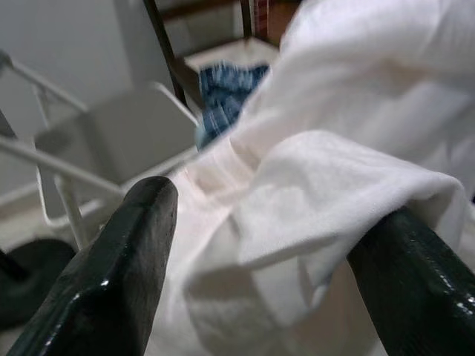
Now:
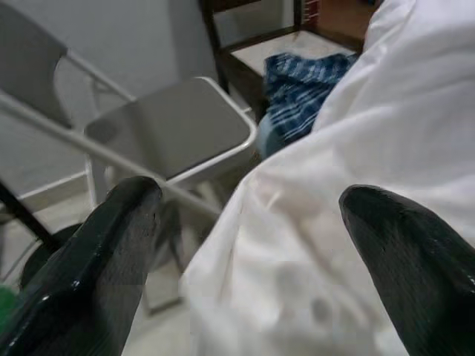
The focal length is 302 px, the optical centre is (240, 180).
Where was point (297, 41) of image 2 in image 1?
[248, 48]
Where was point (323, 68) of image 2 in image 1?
[250, 77]
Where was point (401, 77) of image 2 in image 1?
[291, 86]
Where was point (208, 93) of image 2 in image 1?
[161, 100]
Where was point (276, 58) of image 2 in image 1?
[210, 68]
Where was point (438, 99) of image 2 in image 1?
[318, 104]
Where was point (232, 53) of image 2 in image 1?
[185, 60]
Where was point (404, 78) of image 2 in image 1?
[293, 87]
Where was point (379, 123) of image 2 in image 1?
[276, 125]
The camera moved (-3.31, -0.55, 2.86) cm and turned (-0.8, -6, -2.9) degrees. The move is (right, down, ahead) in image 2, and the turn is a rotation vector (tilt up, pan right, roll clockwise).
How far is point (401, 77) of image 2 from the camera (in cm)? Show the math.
Same point in image 1: (291, 86)
Lens distortion: small
Without the rotation = (291, 86) rotated by (0.8, 6, 2.9) degrees = (330, 83)
Parallax in x = 330 - 401 = -71 px
Pixels from centre = 330 - 240 = 90 px
Depth = (focal length × move right - pixels from centre × move ahead) / parallax = (302 × (-3.31) - 90 × 2.86) / (-71) = (-999.62 - 257.4) / (-71) = -1257.02 / (-71) = 17.7 cm
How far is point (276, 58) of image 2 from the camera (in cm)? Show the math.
Same point in image 1: (210, 68)
Lens distortion: small
Without the rotation = (210, 68) rotated by (0.8, 6, 2.9) degrees = (247, 63)
Parallax in x = 247 - 276 = -29 px
Pixels from centre = 247 - 240 = 7 px
Depth = (focal length × move right - pixels from centre × move ahead) / parallax = (302 × (-3.31) - 7 × 2.86) / (-29) = (-999.62 - 20.02) / (-29) = -1019.64 / (-29) = 35.2 cm
